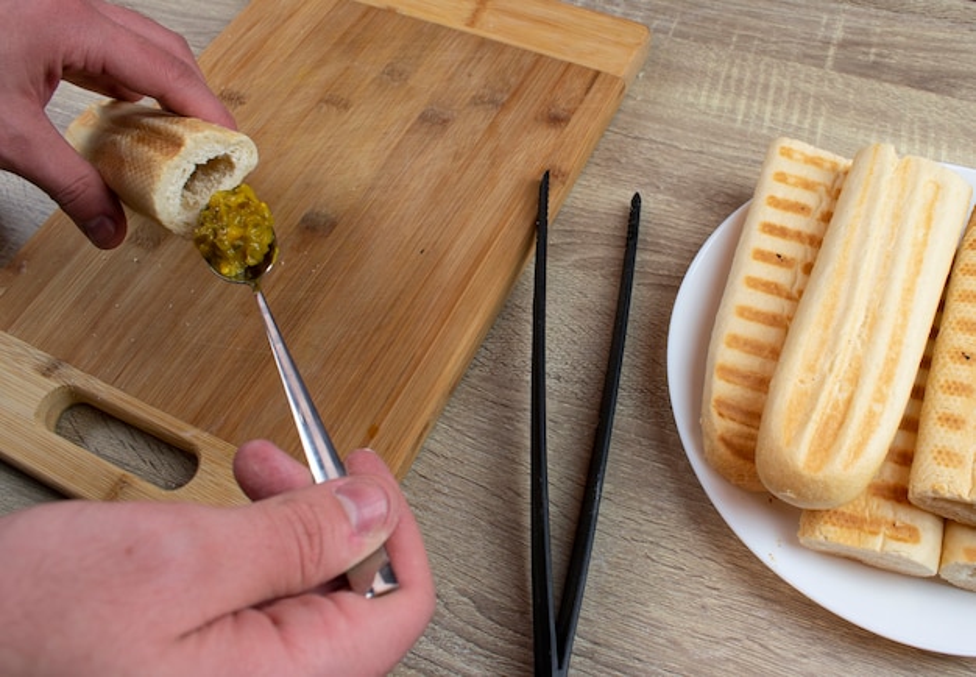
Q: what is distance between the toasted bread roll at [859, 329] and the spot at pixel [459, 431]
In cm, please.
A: 19.9 centimeters
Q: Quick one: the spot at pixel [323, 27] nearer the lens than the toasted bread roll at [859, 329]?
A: No
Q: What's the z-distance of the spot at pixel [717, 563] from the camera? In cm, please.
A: 58.8 centimeters
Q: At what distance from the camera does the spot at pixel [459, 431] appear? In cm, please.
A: 63.9 centimeters
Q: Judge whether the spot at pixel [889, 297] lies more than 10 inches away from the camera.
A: Yes
